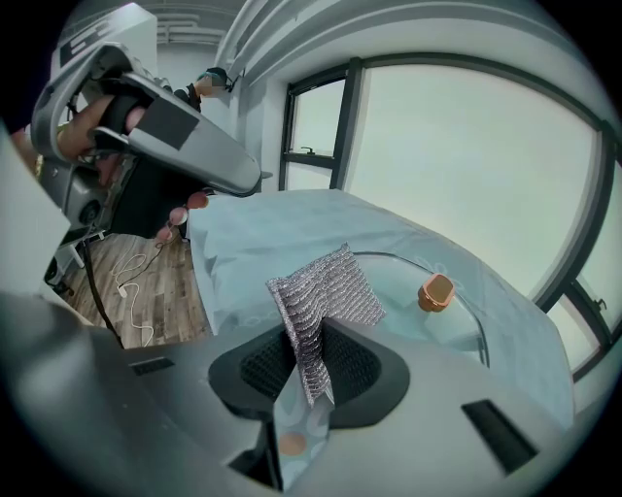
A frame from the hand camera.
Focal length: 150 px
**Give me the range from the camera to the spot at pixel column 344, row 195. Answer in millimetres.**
Close to 766 millimetres.

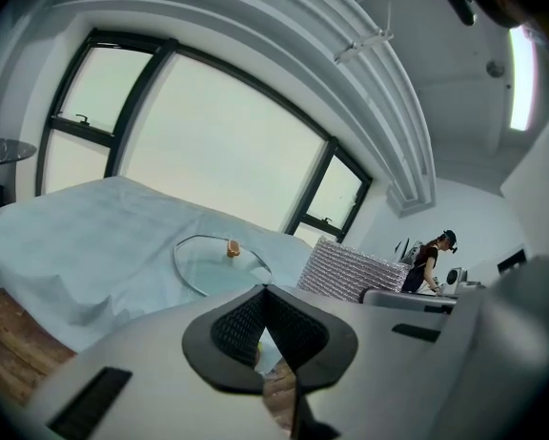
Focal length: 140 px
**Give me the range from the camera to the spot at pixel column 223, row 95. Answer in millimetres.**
Close to 882 millimetres.

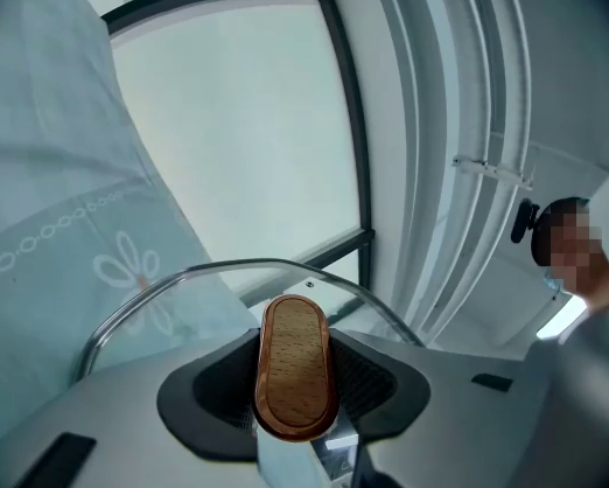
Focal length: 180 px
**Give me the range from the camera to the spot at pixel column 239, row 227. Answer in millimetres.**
Close to 962 millimetres.

